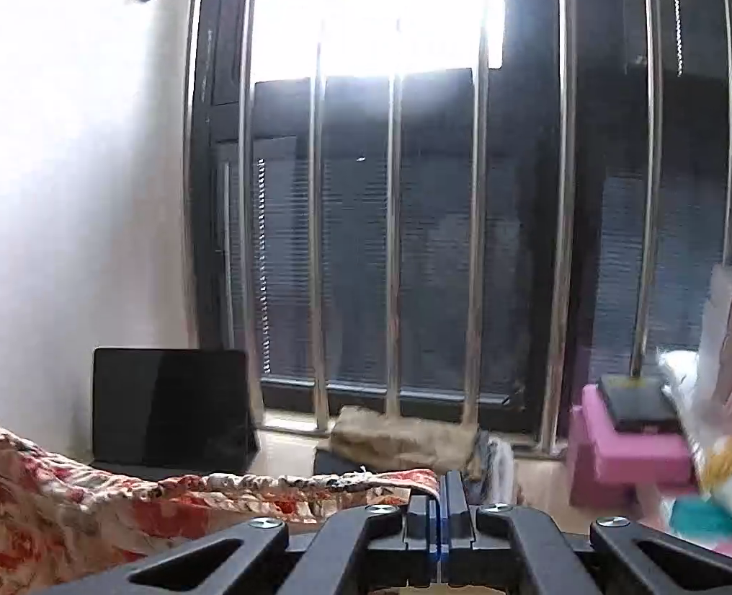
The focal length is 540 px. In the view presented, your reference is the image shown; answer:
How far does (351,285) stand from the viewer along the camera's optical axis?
2.901 ft

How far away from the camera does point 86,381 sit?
0.854 m

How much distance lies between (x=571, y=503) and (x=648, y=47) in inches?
26.50

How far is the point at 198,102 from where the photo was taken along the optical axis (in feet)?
3.079

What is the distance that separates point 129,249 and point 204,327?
21.1cm

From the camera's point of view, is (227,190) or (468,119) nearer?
(468,119)

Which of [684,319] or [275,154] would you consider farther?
[275,154]

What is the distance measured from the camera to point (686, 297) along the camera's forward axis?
2.320ft

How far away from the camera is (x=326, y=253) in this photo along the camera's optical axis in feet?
2.901

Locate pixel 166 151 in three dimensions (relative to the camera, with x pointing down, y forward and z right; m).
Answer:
(-0.304, 1.024, -0.413)

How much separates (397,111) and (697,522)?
0.659 metres

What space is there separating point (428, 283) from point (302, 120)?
0.345 metres

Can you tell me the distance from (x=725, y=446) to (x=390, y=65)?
2.220ft

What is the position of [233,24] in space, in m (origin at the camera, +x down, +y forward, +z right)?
(-0.527, 0.920, -0.269)

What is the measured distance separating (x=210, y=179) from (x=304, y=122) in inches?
9.31

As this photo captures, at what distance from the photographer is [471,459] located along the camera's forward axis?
57.0 cm

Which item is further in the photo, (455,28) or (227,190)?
(227,190)

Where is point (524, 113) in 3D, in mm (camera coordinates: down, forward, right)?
(-283, 754, 230)

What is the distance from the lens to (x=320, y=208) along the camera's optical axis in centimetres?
84.2

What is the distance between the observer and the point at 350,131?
2.748ft

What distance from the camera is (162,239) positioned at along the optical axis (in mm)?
1044
